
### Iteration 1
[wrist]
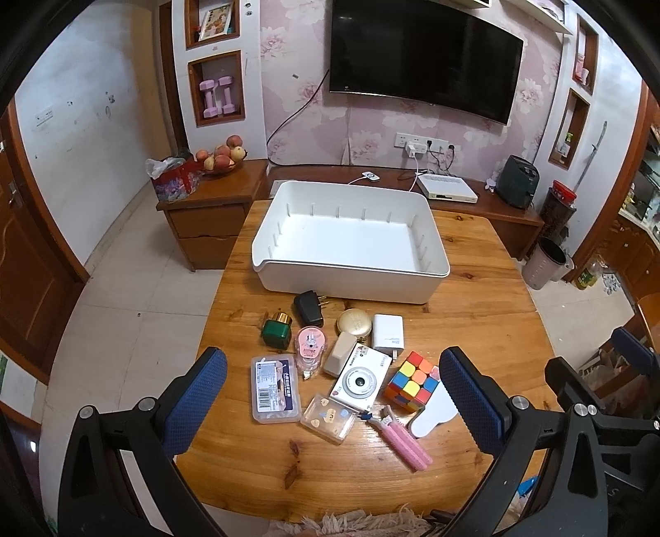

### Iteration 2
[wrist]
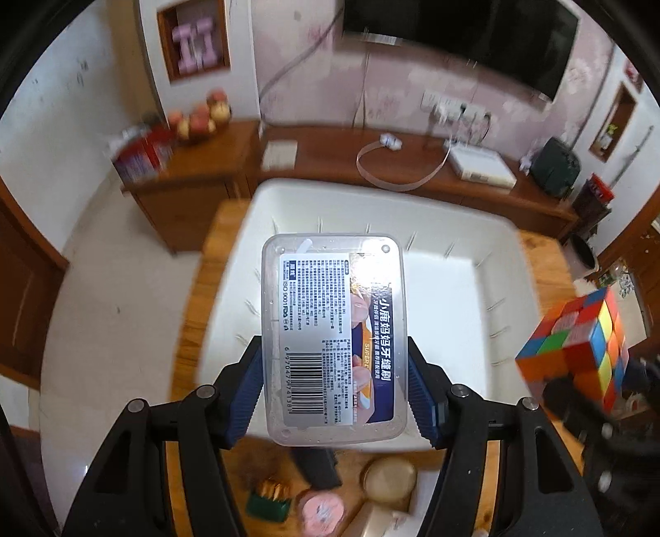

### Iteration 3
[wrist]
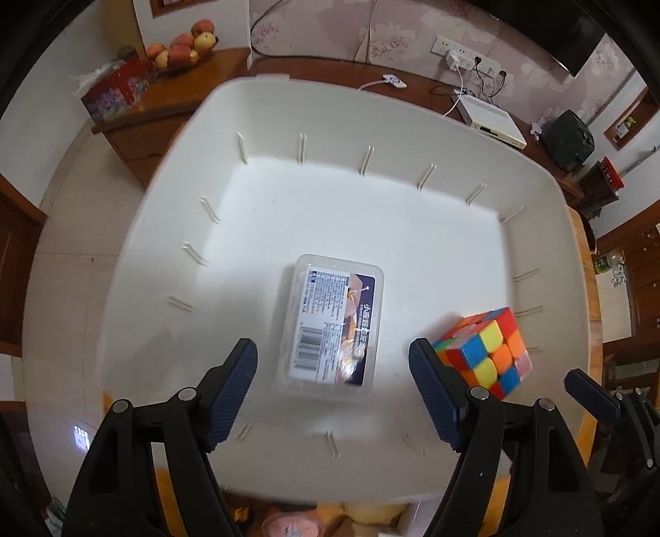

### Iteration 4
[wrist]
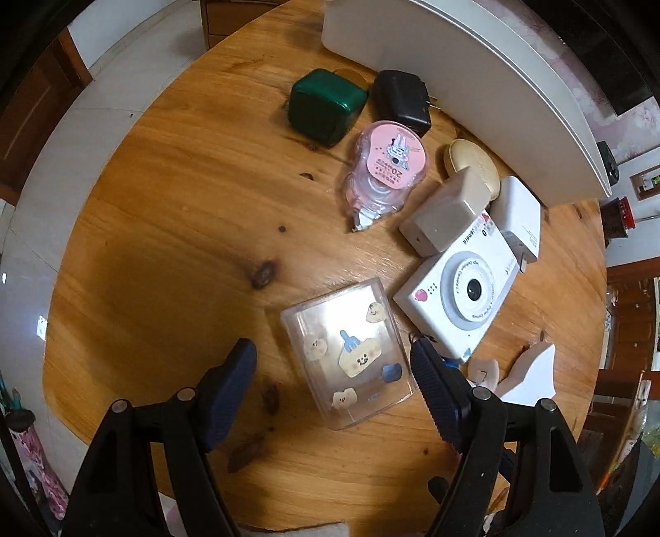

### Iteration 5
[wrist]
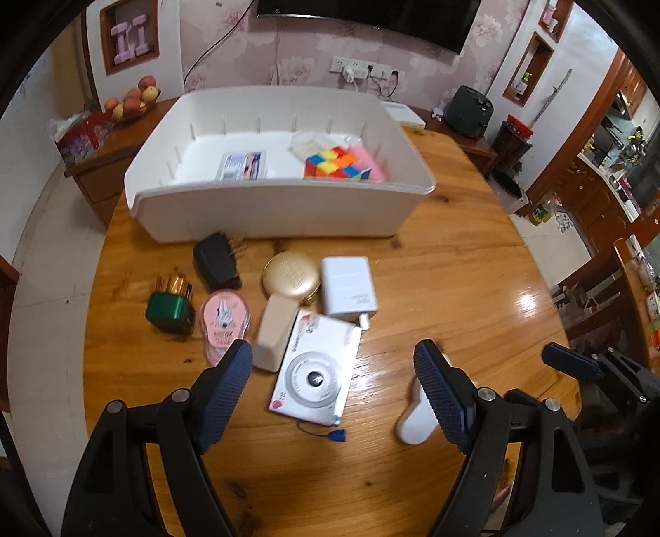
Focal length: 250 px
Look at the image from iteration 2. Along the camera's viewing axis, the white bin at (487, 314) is 0.278 metres out.
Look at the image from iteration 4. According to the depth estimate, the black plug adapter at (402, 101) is 0.146 metres from the camera.
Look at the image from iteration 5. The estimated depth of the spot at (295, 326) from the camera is 0.201 metres.
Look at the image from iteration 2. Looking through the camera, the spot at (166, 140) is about 0.652 metres away.
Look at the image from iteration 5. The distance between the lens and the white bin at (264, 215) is 0.222 metres.
